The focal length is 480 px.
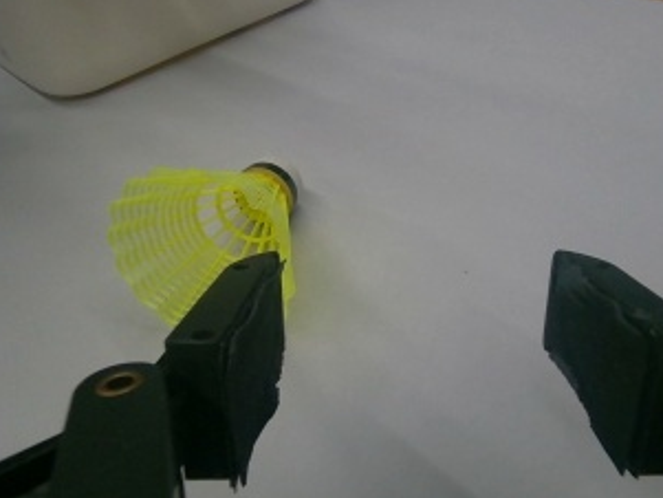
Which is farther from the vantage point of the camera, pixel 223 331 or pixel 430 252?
pixel 430 252

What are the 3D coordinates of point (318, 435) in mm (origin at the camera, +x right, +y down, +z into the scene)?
(-4, 56, 145)

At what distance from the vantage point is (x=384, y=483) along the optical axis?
132mm

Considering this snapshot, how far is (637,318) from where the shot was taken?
6.8cm

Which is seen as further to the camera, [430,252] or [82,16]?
[82,16]

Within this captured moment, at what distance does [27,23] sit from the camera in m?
0.287

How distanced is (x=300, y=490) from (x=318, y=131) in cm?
18.7

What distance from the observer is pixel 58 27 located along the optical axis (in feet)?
0.959

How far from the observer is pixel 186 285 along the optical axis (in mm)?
180

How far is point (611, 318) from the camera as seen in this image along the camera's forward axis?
0.074 meters

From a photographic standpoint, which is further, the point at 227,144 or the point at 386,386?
the point at 227,144

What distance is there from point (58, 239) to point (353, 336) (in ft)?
0.485

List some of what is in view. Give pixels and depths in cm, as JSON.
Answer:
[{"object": "shuttlecock", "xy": [197, 225], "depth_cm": 18.7}]

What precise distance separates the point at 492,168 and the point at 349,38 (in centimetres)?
18.3

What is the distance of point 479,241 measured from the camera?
0.192 m

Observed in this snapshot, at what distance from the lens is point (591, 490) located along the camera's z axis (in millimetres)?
122

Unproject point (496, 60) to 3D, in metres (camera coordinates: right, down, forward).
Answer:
(0.107, -0.122, 0.302)

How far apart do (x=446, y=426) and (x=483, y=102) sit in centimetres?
19.5
